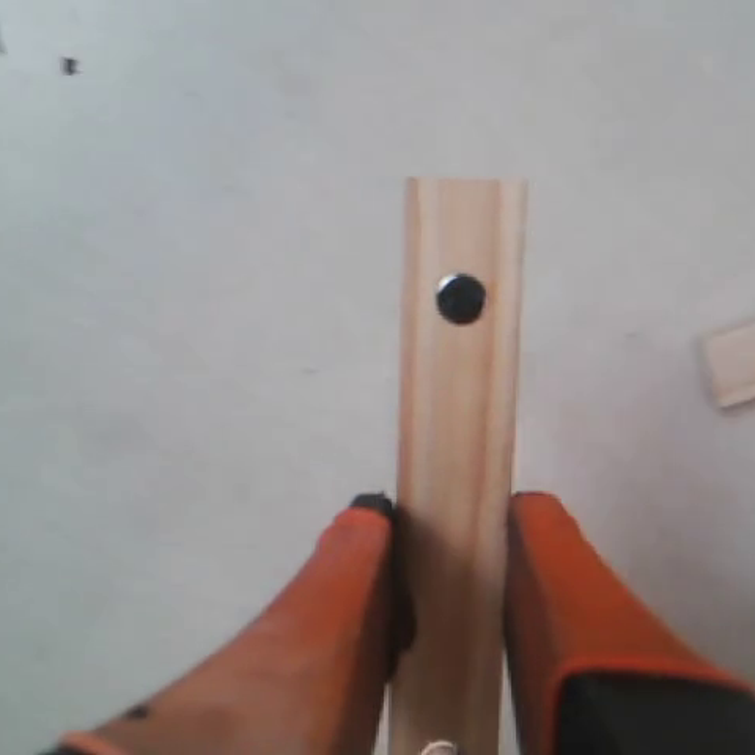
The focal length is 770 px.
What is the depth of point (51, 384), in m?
0.185
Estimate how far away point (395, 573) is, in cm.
9.1
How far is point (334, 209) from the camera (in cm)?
18.4
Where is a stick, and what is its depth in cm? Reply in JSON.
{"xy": [466, 224], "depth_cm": 9.8}
